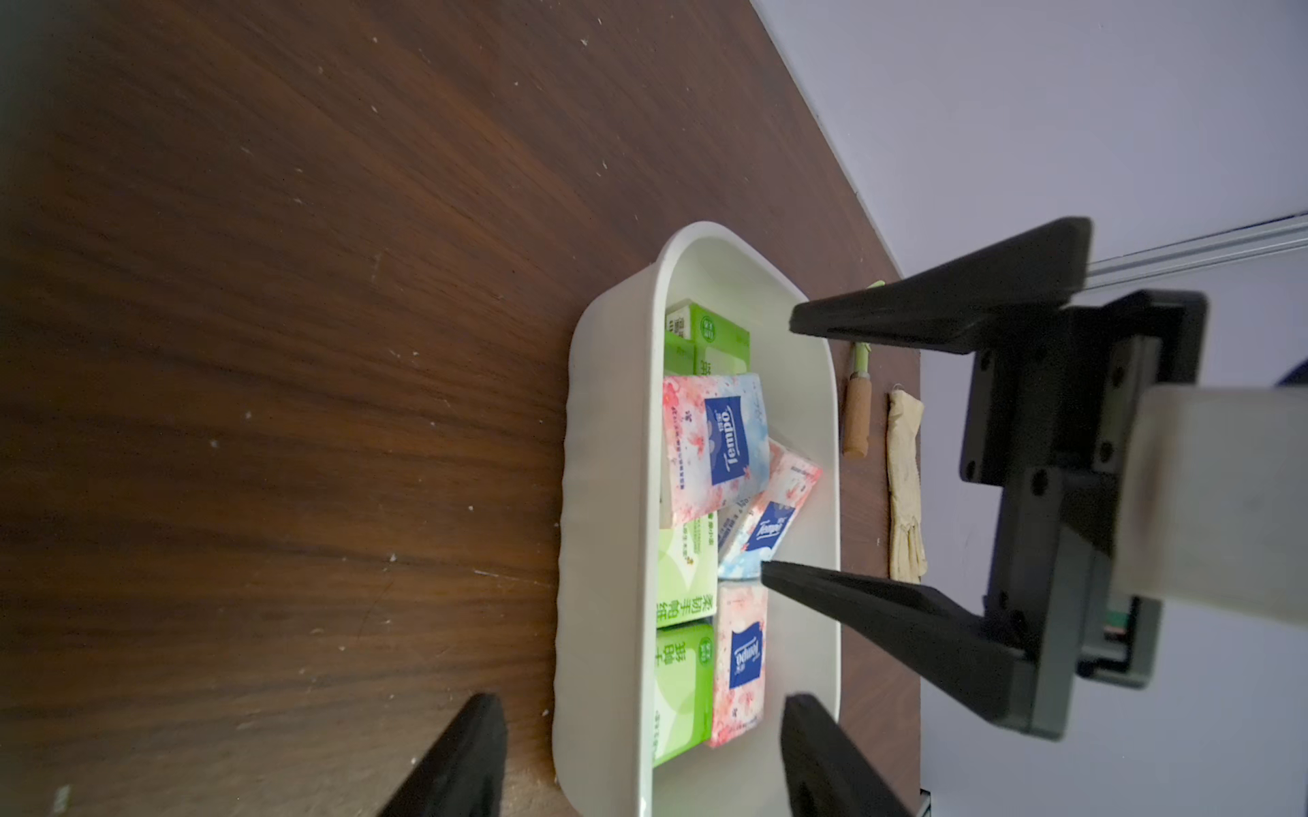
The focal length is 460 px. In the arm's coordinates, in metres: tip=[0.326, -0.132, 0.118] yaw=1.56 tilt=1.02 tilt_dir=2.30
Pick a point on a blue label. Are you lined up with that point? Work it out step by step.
Blue label: at (714, 438)
Spot straight below the gripper: (433, 621)
Error right in the image ≈ 0.082 m
Error up in the image ≈ 0.062 m
Image right, in the arm's axes = (cos(yaw), sin(yaw)) = (cos(1.56), sin(1.56)) = (0.011, 1.000)
Image up, in the arm's axes = (-sin(yaw), cos(yaw)) = (-1.000, 0.011)
Move = error right × image right + error up × image up = 0.082 × (0.011, 1.000) + 0.062 × (-1.000, 0.011) = (-0.061, 0.083) m
New position = tip + move = (0.326, -0.132) + (-0.061, 0.083) = (0.265, -0.049) m
Distance to move = √((-0.061)² + 0.083²) = 0.103 m
Lined up (within 0.02 m)? 0.103 ≥ 0.02, so no
